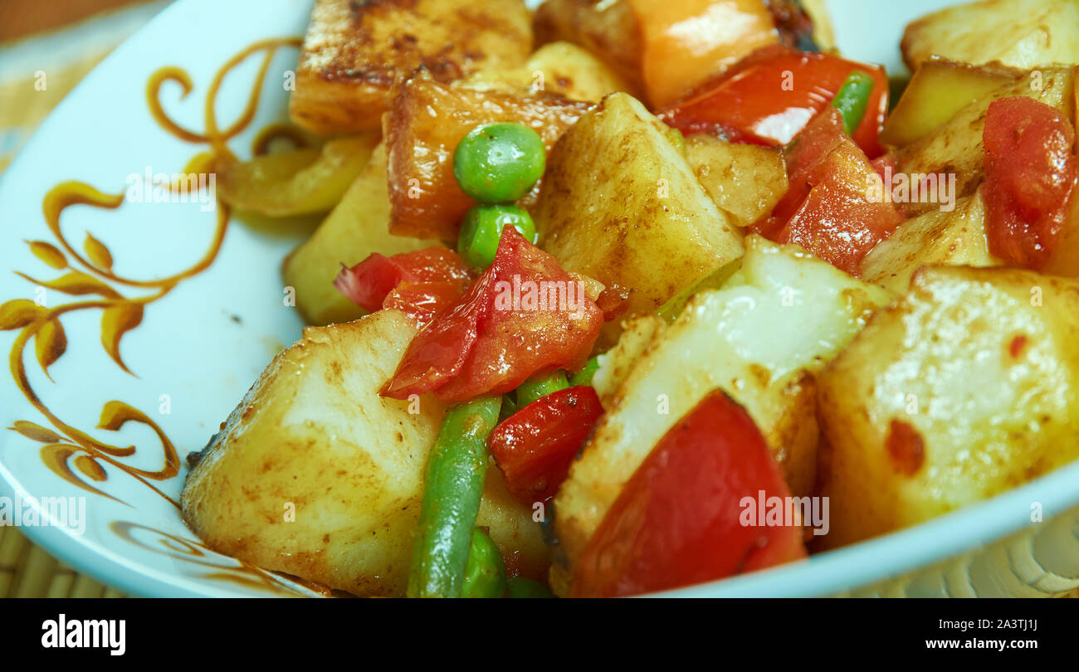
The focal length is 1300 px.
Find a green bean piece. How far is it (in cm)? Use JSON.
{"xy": [452, 499], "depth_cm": 11.6}
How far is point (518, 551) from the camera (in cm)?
12.4
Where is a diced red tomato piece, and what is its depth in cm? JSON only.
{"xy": [690, 509], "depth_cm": 10.0}
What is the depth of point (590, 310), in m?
0.127
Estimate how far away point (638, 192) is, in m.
0.131
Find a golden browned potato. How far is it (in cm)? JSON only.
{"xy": [335, 466], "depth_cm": 11.7}
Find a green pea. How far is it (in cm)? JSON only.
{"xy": [499, 162], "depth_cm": 13.8}
